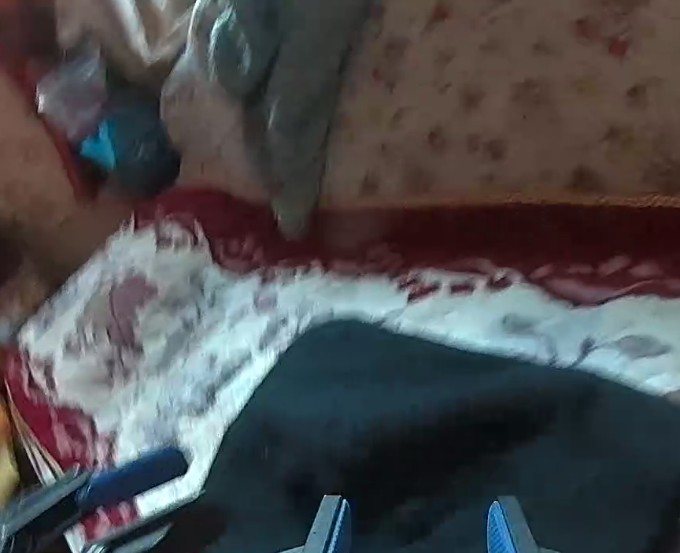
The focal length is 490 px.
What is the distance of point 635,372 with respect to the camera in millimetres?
213

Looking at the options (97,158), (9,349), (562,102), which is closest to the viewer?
(562,102)

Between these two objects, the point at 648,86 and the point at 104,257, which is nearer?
the point at 648,86

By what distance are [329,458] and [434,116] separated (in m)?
0.39

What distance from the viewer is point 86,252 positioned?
1530 mm

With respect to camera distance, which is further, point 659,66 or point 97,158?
point 97,158

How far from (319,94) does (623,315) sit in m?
0.45

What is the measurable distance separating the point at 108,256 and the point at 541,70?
774mm

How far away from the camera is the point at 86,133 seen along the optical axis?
3.333 ft

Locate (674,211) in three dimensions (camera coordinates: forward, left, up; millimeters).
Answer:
(309, -250, 64)

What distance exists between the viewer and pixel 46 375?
0.63 m

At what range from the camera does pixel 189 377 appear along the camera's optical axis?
0.49 metres

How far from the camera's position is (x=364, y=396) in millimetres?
210

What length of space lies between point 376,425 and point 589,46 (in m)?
0.35

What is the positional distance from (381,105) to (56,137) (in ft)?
2.96

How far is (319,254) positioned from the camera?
0.61 m

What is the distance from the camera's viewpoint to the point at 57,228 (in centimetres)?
149.7

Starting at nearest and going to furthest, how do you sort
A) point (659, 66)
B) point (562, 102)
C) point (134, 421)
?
point (659, 66) < point (562, 102) < point (134, 421)

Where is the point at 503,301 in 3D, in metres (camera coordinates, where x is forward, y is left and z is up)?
(0.339, -0.118, -0.016)

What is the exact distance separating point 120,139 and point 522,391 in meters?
1.16

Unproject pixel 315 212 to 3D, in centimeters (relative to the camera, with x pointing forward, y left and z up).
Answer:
(63.7, 3.2, 8.5)

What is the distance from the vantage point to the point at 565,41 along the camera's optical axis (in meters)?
0.35

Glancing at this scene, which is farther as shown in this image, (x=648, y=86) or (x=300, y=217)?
(x=300, y=217)
